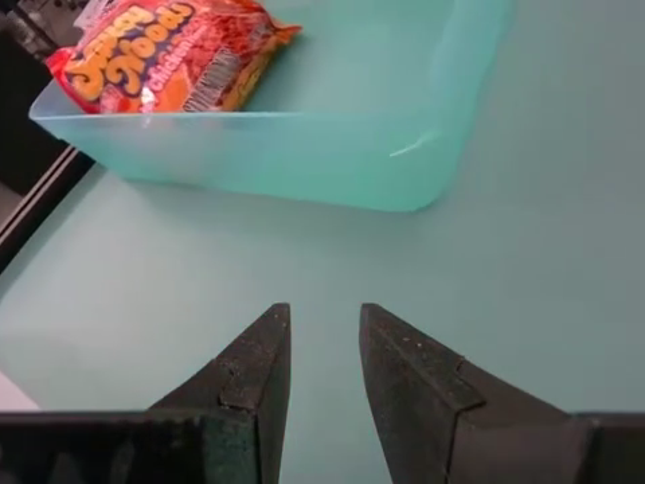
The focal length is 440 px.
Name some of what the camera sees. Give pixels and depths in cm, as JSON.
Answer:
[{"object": "teal tray", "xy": [391, 148], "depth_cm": 15.2}]

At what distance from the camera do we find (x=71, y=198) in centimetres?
31.0

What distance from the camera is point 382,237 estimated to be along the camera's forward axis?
7.54 inches

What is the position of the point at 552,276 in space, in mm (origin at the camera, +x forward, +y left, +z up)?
(157, -79, -12)

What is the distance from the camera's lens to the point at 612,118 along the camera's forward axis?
0.179 m

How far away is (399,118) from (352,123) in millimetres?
15

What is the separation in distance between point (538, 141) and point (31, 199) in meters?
0.331

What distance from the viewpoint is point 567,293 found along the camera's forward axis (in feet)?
0.500

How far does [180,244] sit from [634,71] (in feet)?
0.733

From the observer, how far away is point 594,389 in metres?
0.136

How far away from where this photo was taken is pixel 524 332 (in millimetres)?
151

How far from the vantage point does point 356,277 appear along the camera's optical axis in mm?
186

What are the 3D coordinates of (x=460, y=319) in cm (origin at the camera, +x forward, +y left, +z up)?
(16.1, -4.9, -2.8)

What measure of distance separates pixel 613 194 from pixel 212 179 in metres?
0.181

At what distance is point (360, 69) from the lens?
0.833ft

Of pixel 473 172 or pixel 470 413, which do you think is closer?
pixel 470 413

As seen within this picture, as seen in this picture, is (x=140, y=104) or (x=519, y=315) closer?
(x=519, y=315)

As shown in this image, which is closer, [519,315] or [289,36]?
[519,315]
